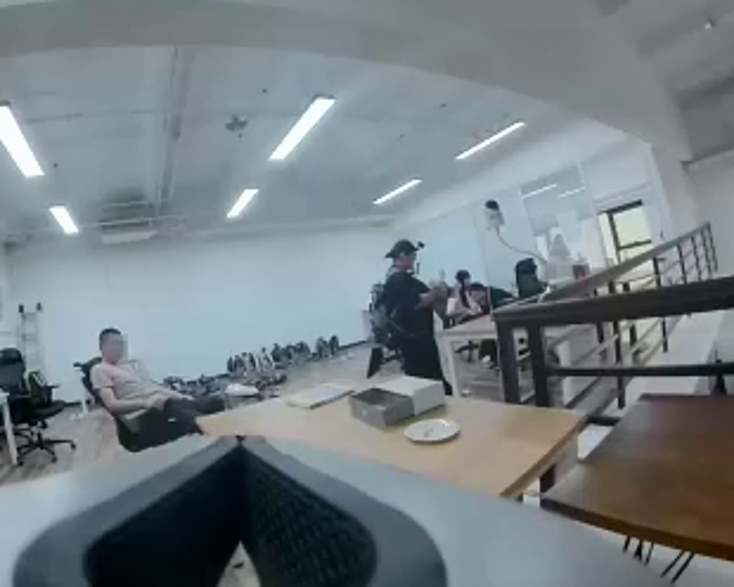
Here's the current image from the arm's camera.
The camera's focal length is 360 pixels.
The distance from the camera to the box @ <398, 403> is 48 inches.
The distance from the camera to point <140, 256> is 199 inches.
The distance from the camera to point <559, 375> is 54 inches.
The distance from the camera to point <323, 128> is 193 inches.
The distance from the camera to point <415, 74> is 163 inches.
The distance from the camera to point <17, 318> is 156 inches.
